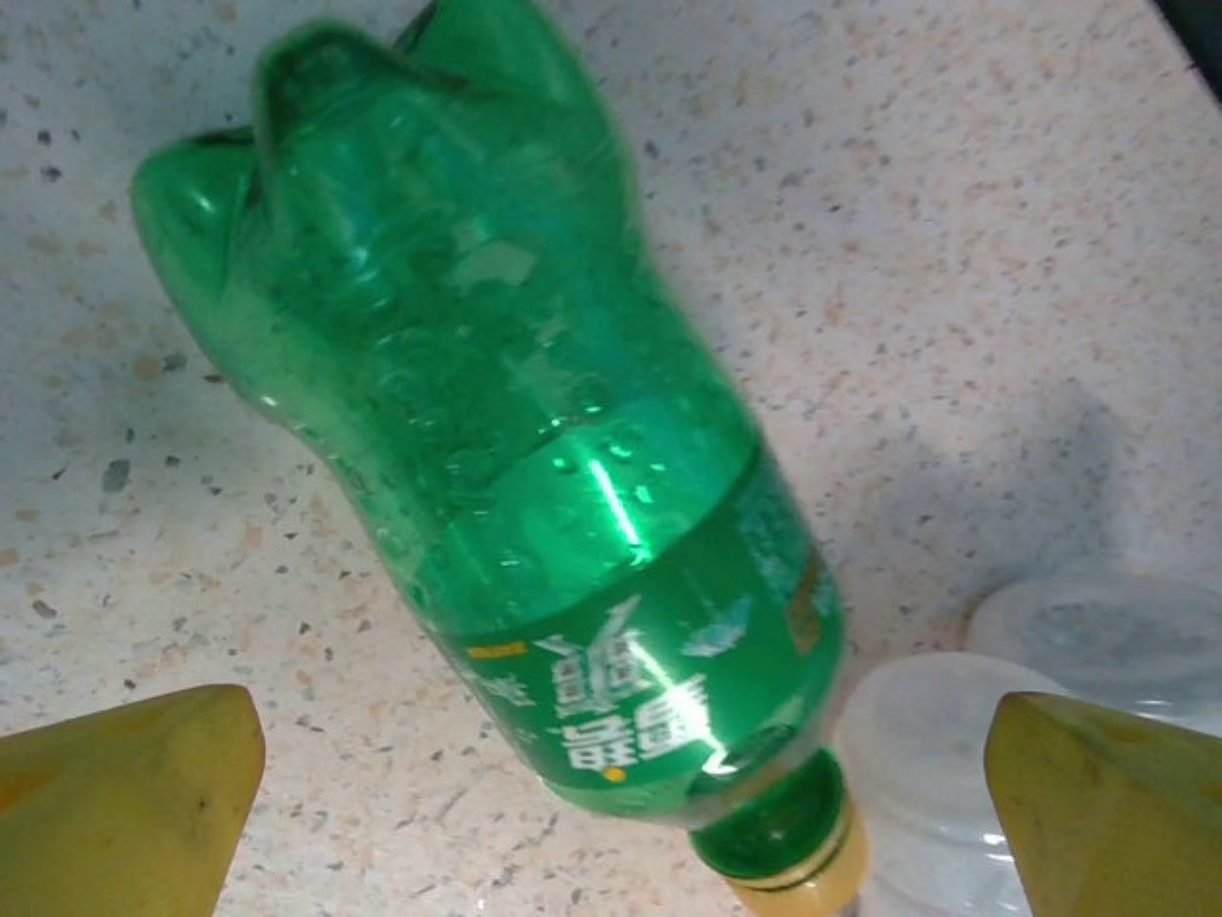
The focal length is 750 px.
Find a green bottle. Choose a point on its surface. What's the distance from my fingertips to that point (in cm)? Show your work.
Where the fingertips would meet: pixel (621, 730), depth ≈ 9.3 cm
Green bottle: pixel (535, 478), depth ≈ 8.8 cm
Ahead = object depth - fingertip depth = 8.8 - 9.3 = -0.5 cm
Right of the fingertips ≈ -1.0 cm
Down from the fingertips ≈ -3.2 cm
Total distance = √(ahead² + right² + down²) = √((-0.5)² + (-1.0)² + (-3.2)²) = 3.4 cm
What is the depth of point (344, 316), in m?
0.082
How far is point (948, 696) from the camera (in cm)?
16.3
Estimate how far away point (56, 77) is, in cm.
10.7
